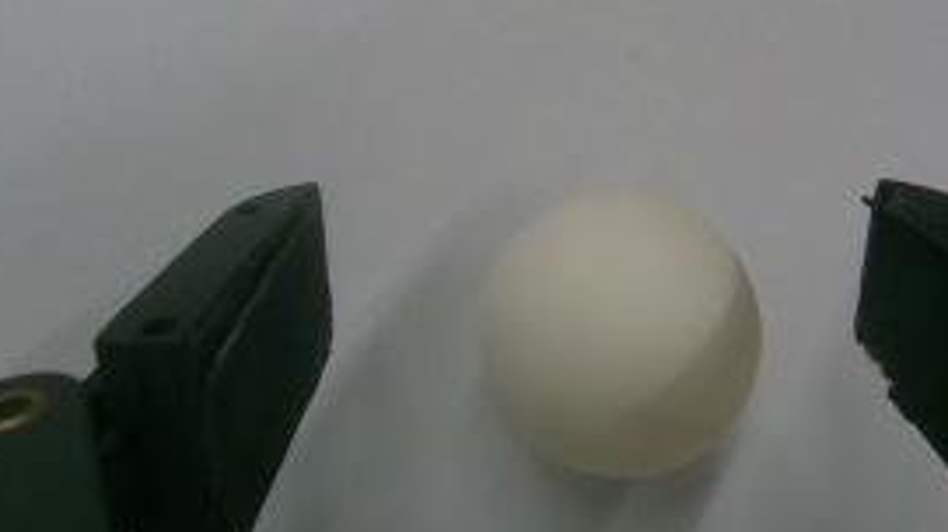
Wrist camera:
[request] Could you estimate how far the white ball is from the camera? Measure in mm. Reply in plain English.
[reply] The white ball has a depth from the camera of 93mm.
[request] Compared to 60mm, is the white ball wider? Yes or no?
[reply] no
